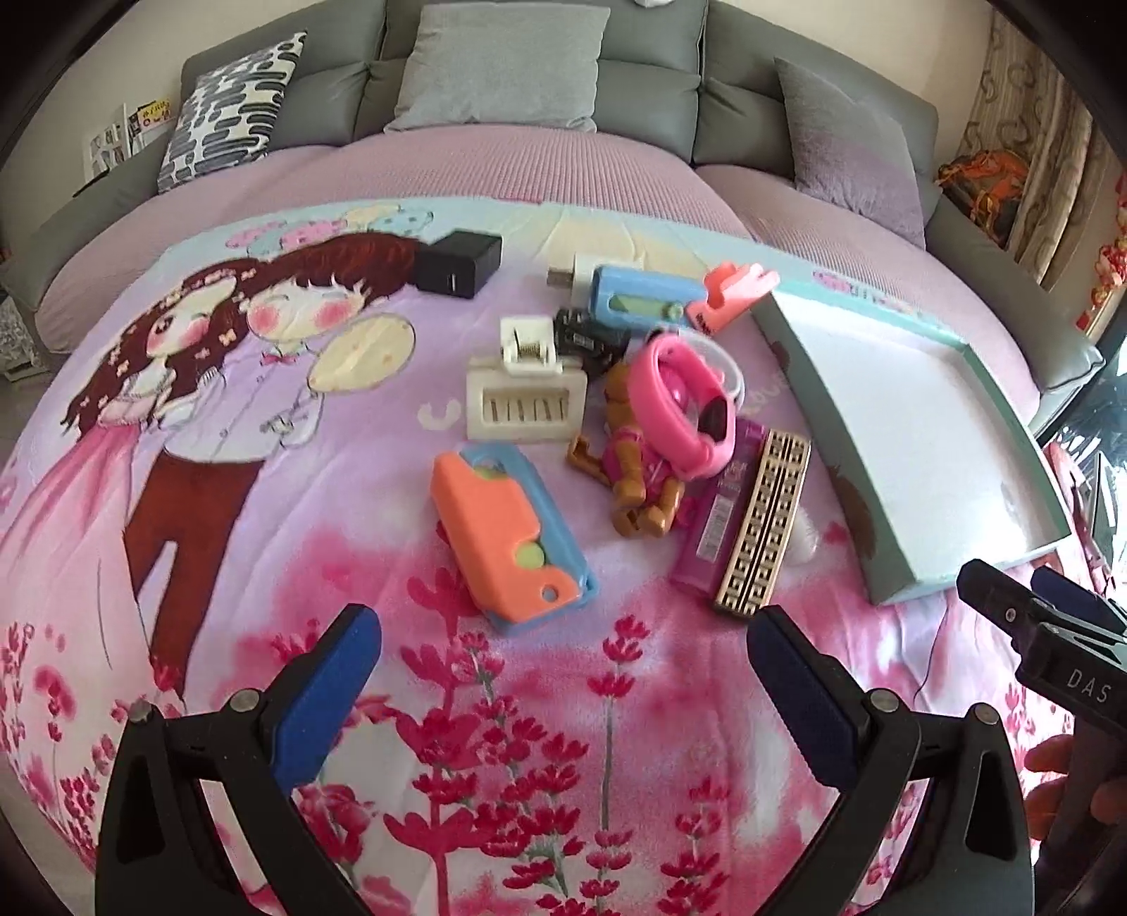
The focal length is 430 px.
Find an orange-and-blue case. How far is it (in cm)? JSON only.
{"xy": [510, 535], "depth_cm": 14.4}
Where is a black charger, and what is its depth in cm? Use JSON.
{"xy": [458, 264], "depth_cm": 22.8}
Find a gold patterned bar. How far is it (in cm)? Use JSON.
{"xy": [763, 521], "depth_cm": 15.5}
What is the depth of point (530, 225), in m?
0.311
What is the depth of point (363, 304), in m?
0.235
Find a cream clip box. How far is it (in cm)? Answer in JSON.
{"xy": [525, 401], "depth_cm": 18.3}
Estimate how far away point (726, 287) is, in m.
0.227
